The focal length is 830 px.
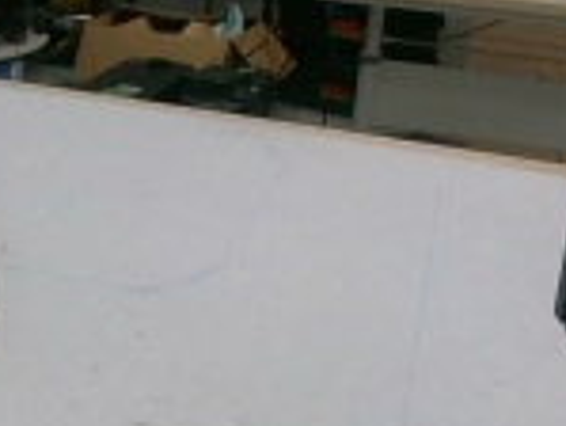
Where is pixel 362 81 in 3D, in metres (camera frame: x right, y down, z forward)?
(0.172, -0.290, 1.873)

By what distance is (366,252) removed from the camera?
320 mm

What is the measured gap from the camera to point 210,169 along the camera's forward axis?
38.7 cm

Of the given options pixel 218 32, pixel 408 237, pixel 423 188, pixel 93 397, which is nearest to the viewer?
pixel 93 397

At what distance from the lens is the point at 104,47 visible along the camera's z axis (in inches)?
101.11

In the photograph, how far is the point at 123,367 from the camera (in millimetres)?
232

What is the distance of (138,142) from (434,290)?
0.181 metres

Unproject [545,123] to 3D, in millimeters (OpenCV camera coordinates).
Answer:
(554, -189, 1828)

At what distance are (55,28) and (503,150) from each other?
6.205 feet

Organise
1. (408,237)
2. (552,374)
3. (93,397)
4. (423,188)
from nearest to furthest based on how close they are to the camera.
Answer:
(93,397), (552,374), (408,237), (423,188)

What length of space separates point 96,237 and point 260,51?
249.3 cm

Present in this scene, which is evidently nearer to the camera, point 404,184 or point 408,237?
point 408,237

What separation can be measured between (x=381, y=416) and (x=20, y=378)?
0.326 feet

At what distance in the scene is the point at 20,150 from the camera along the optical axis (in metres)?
0.387

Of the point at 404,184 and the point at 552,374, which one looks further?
the point at 404,184

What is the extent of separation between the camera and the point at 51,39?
305.8cm

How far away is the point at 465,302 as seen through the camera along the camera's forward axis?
0.292 m

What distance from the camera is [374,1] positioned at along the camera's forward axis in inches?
54.78

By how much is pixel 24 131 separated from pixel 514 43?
2.067 metres

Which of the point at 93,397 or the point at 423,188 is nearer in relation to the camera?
the point at 93,397

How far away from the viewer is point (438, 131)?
188.2 centimetres

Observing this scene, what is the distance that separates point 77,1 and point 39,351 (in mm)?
3129

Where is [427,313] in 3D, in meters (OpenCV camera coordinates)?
(0.048, 0.034, 0.281)
